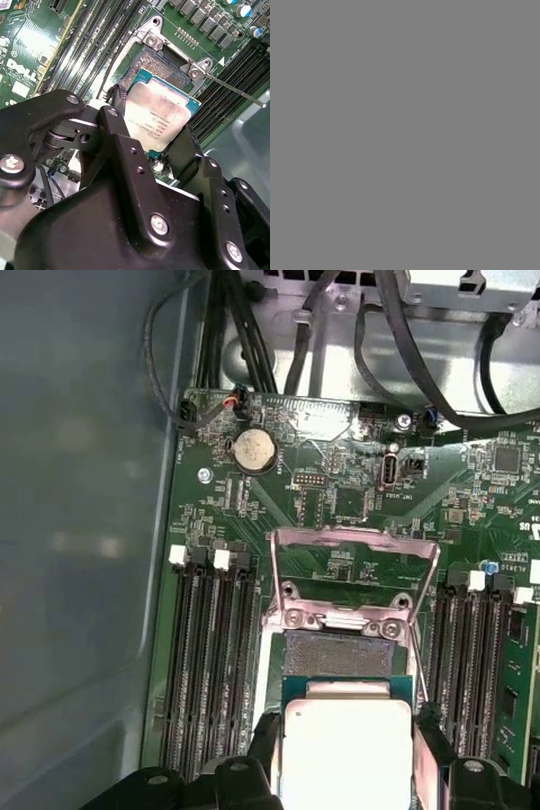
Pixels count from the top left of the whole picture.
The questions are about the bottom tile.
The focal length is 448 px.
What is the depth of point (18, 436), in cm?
11.9
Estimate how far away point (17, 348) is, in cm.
11.6
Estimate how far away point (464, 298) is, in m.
0.145
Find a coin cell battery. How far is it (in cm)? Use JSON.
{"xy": [255, 447], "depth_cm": 21.7}
